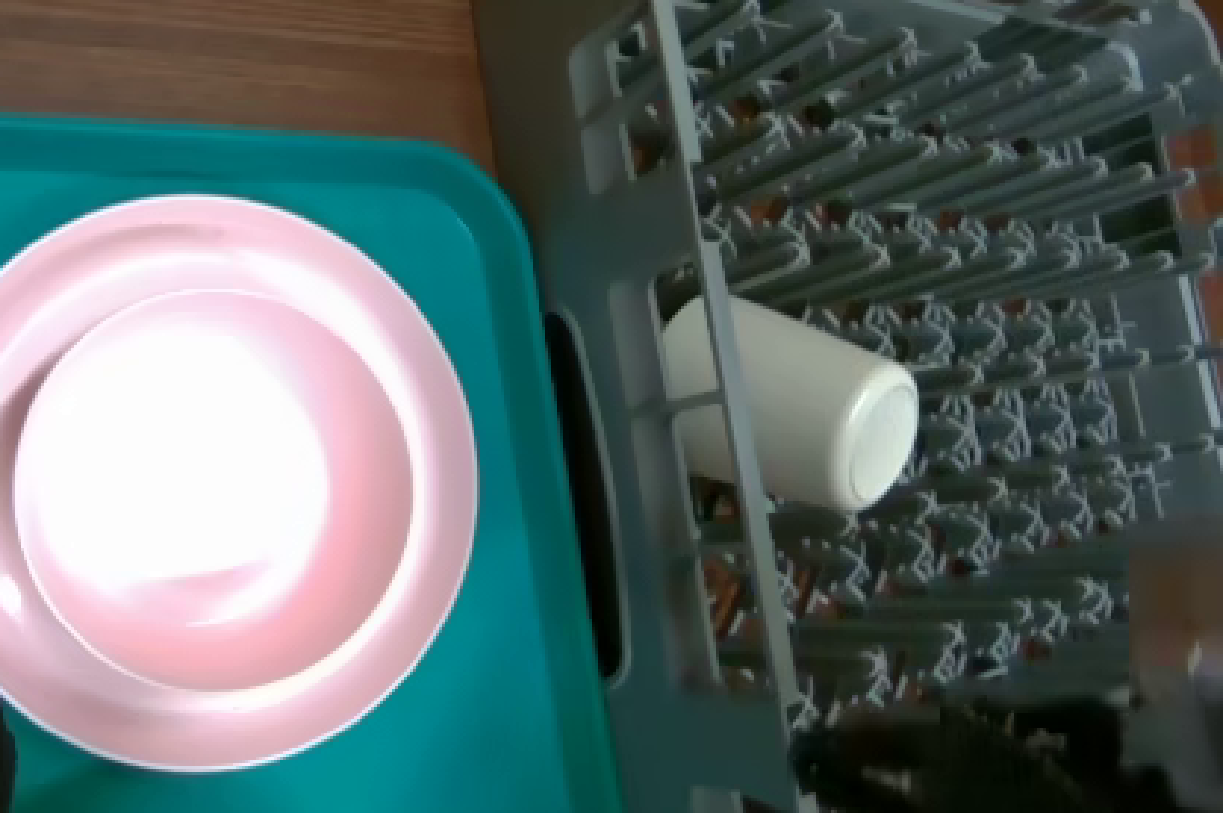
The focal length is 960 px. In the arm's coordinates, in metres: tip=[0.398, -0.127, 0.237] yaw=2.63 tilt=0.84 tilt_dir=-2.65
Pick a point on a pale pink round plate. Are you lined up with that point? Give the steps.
Pale pink round plate: at (190, 472)
Where the gripper would land if lowered straight down: (74, 650)
Error right in the picture ≈ 0.032 m
Error up in the picture ≈ 0.057 m
Picture right, in the arm's axes = (cos(yaw), sin(yaw)) = (cos(2.63), sin(2.63)) = (-0.872, 0.490)
Picture up, in the arm's axes = (-sin(yaw), cos(yaw)) = (-0.490, -0.872)
Move = error right * picture right + error up * picture up = 0.032 * (-0.872, 0.490) + 0.057 * (-0.490, -0.872) = (-0.056, -0.034) m
New position = tip + move = (0.398, -0.127) + (-0.056, -0.034) = (0.342, -0.161) m
Length of the move = sqrt((-0.056)^2 + (-0.034)^2) = 0.066 m
Lined up (within 0.02 m)? 0.066 >= 0.02, so no
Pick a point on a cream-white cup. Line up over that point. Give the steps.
Cream-white cup: at (832, 396)
Where the gripper would land if lowered straight down: (74, 650)
Error right in the picture ≈ 0.227 m
Error up in the picture ≈ 0.088 m
Picture right, in the arm's axes = (cos(yaw), sin(yaw)) = (cos(2.63), sin(2.63)) = (-0.872, 0.490)
Picture up, in the arm's axes = (-sin(yaw), cos(yaw)) = (-0.490, -0.872)
Move = error right * picture right + error up * picture up = 0.227 * (-0.872, 0.490) + 0.088 * (-0.490, -0.872) = (-0.241, 0.034) m
New position = tip + move = (0.398, -0.127) + (-0.241, 0.034) = (0.157, -0.093) m
Length of the move = sqrt((-0.241)^2 + 0.034^2) = 0.243 m
Already lined up (within 0.02 m)? 0.243 >= 0.02, so no
